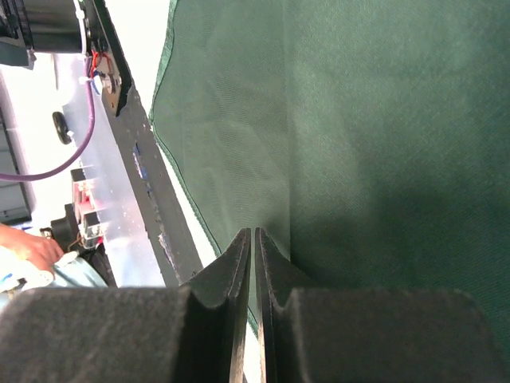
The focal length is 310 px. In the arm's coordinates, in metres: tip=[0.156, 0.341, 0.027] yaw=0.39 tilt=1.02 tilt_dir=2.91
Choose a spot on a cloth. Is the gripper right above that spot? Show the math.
Cloth: at (343, 127)
Where the gripper would land: (254, 234)
Offset right in the image: about 0.037 m
Offset up in the image: about 0.054 m
Image right, in the arm's axes = (cos(yaw), sin(yaw)) = (cos(0.39), sin(0.39)) = (0.925, 0.380)
Image up, in the arm's axes = (-sin(yaw), cos(yaw)) = (-0.380, 0.925)
Move = offset right * image right + offset up * image up = 0.037 * (0.925, 0.380) + 0.054 * (-0.380, 0.925) = (0.014, 0.064) m
Target = tip + move = (0.156, 0.341) + (0.014, 0.064) = (0.170, 0.405) m
Length of the move = sqrt(0.014^2 + 0.064^2) = 0.066 m
Lined up (within 0.02 m)? 0.066 >= 0.02, so no
